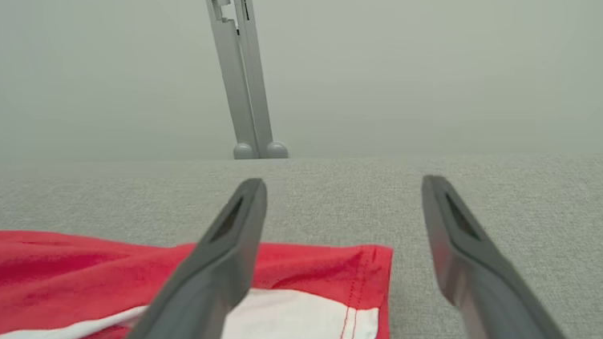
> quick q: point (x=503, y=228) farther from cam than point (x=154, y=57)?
No
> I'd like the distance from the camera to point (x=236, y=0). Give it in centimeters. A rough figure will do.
Somewhere near 64 centimetres.
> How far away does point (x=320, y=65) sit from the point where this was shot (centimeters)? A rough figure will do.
Point (x=320, y=65) sits about 67 centimetres away.
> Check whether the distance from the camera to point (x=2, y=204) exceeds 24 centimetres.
Yes
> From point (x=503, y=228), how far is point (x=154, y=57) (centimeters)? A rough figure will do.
Estimated: 64 centimetres.
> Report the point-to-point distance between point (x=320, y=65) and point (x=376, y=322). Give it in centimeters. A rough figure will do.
Estimated: 54 centimetres.
